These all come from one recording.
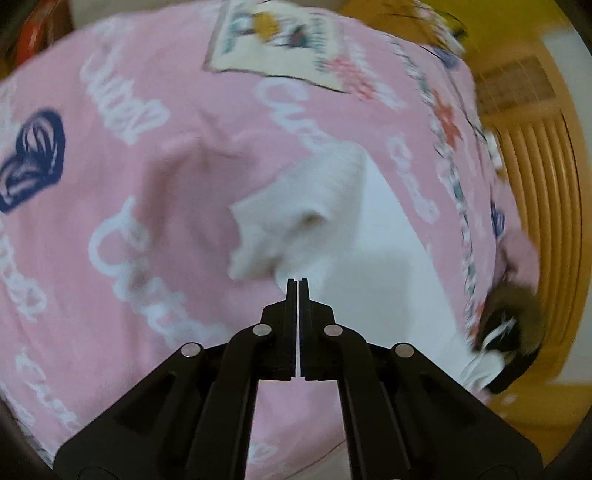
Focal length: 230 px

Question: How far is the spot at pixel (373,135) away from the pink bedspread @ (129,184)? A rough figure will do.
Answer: 0.26 metres

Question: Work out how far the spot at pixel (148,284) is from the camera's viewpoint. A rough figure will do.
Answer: 0.14 metres

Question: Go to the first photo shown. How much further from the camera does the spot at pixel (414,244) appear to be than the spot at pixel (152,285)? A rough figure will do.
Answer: 0.14 metres

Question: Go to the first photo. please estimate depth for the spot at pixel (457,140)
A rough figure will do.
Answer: 0.39 metres

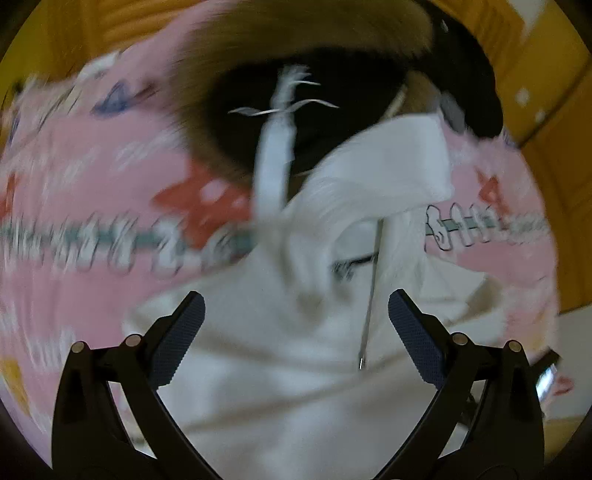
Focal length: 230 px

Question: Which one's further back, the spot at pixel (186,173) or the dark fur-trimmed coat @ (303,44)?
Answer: the spot at pixel (186,173)

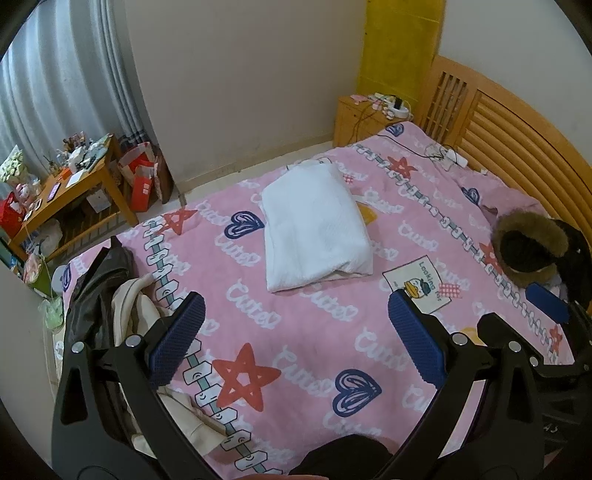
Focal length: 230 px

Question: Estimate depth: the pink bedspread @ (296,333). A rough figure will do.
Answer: 0.49 metres

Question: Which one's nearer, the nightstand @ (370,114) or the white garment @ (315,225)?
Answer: the white garment

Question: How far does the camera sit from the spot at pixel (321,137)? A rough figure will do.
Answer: 1.71 metres

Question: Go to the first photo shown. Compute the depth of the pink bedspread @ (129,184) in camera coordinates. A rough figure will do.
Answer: 0.13 metres

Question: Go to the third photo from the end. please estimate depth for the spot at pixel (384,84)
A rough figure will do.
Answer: 0.27 metres

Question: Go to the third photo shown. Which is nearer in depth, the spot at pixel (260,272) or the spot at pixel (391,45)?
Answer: the spot at pixel (260,272)

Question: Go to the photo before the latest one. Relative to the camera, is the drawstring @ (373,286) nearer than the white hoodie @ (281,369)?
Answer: no

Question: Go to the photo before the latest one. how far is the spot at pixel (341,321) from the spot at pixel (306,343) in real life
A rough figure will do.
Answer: 0.04 metres

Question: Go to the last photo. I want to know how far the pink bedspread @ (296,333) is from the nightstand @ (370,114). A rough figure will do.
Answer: 1.25 metres

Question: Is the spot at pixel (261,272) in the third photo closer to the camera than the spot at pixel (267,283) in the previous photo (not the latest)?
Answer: no

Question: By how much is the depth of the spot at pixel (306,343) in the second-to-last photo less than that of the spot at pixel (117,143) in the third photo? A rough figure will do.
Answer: 1.01 metres

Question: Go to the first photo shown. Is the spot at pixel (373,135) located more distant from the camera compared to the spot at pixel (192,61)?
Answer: yes

